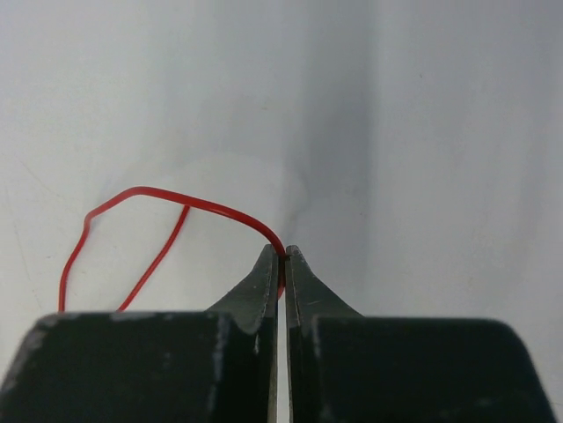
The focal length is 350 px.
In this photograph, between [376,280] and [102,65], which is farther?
[102,65]

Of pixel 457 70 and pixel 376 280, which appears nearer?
pixel 457 70

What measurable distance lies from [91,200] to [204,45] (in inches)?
4.35

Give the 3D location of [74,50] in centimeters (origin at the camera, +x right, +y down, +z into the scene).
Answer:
(-11.3, -8.7, 18.2)

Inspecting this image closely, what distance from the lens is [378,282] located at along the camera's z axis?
0.158m

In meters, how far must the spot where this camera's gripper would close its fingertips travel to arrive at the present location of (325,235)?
0.024

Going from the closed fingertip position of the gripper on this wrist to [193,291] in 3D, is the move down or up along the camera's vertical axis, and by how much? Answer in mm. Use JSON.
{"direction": "down", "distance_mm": 26}

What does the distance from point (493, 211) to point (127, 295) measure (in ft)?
0.649

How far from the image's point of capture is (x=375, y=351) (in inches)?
1.26

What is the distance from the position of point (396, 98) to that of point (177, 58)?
0.344 feet

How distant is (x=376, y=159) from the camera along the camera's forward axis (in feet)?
0.483

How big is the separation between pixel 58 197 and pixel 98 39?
0.095 m

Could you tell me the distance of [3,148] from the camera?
0.211 meters

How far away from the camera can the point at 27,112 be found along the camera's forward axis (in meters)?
0.200

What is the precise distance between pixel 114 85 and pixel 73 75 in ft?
0.092

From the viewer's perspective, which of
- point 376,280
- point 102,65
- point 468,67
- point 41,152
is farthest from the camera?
point 41,152

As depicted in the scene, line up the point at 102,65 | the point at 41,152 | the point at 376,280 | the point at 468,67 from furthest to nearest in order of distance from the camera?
the point at 41,152, the point at 102,65, the point at 376,280, the point at 468,67

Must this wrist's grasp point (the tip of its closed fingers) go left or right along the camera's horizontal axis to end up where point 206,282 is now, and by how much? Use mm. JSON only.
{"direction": "left", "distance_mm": 42}

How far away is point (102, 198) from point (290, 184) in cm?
11.3

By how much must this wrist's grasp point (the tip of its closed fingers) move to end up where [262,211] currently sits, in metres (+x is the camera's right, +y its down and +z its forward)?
(-0.010, -0.018, 0.018)

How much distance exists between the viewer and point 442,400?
0.096 ft

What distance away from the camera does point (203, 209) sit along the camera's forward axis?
17.4 cm

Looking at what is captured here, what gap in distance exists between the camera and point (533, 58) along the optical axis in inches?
4.88

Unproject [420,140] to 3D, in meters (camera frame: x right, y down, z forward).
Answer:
(0.056, -0.030, 0.141)

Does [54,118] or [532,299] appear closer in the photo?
[532,299]

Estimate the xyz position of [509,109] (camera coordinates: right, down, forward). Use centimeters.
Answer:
(8.5, -3.9, 12.9)

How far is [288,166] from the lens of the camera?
0.160 metres
